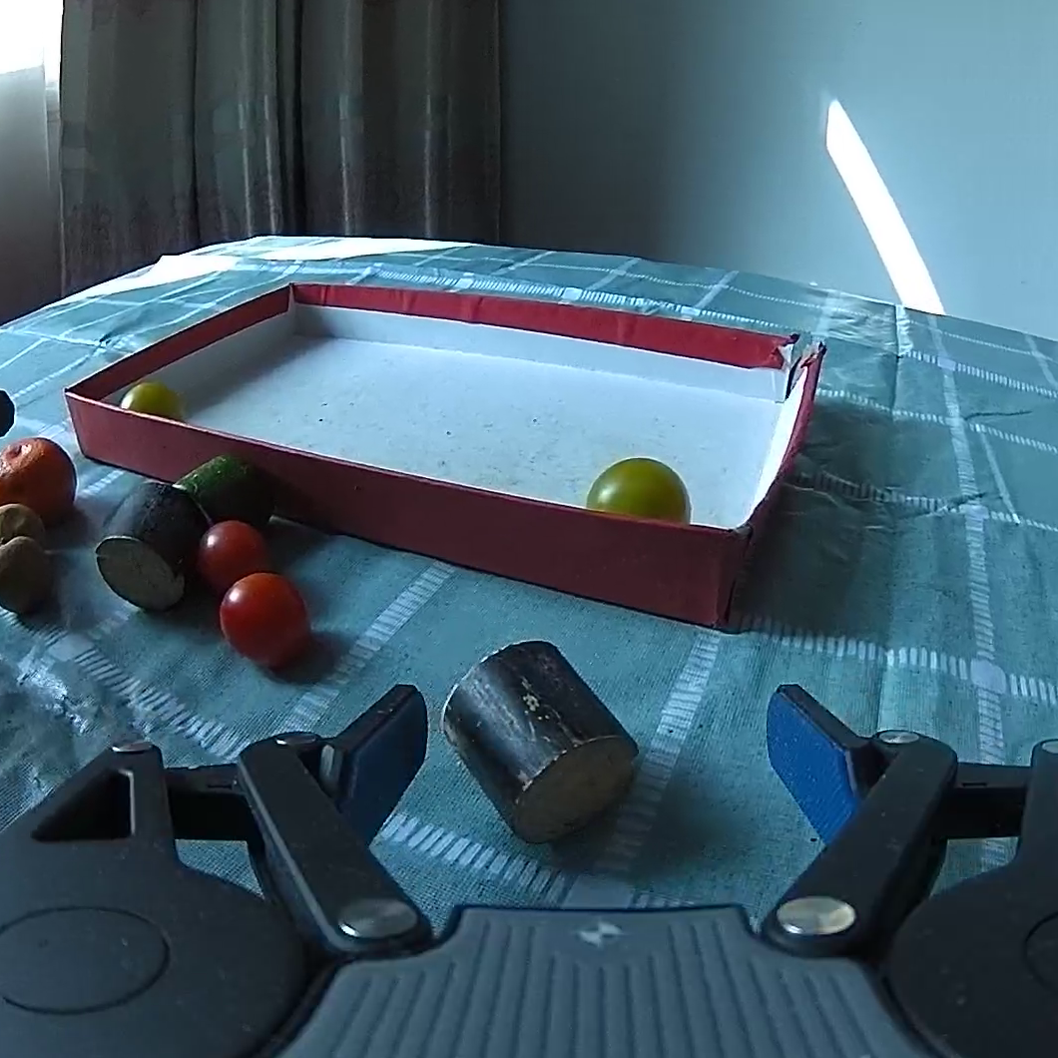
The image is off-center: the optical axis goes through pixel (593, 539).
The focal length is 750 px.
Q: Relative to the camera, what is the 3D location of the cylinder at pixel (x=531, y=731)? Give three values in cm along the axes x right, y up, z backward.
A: (-1.4, -4.4, -15.1)
